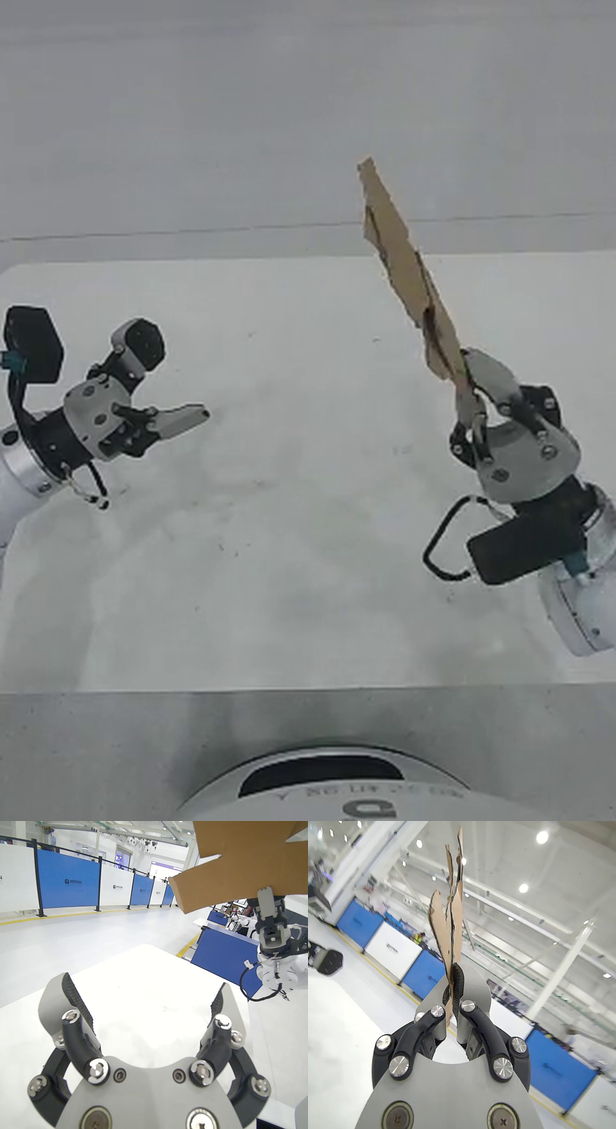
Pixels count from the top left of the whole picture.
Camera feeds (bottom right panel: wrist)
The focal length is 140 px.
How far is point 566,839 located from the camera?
6.905 ft

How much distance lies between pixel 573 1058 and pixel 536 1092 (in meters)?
0.861

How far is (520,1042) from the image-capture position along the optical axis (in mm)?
74

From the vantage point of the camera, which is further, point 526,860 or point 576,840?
point 526,860

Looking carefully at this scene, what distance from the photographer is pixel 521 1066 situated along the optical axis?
65 millimetres

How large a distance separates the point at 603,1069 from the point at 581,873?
3.512m

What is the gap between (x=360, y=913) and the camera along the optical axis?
2.990 meters

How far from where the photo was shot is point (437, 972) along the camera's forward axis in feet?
9.193

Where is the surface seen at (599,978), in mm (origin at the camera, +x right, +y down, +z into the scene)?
(4152, 133, 4191)

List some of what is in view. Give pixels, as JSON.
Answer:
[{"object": "carton", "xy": [449, 932]}]

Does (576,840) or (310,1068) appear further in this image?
(576,840)

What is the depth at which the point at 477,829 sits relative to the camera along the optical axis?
9.398 feet

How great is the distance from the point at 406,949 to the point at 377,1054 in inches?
118.20

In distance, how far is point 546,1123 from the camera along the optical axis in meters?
1.779

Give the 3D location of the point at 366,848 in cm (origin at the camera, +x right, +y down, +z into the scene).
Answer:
(-199.0, -260.7, 264.8)

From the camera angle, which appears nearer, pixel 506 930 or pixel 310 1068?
pixel 310 1068

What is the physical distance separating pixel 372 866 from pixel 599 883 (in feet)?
14.805

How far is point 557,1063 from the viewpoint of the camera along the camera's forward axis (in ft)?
7.984
